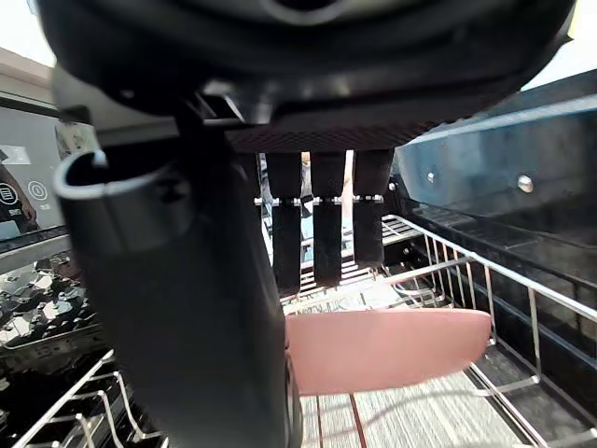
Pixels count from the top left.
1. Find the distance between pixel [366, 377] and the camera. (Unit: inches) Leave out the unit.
4.9
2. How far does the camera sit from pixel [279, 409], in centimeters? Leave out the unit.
6.9
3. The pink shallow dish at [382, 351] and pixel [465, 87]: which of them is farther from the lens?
pink shallow dish at [382, 351]
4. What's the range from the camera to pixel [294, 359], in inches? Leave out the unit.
4.5
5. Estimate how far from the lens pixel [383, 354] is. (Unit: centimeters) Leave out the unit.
12.3
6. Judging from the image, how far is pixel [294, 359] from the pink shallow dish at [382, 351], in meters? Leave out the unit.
0.039
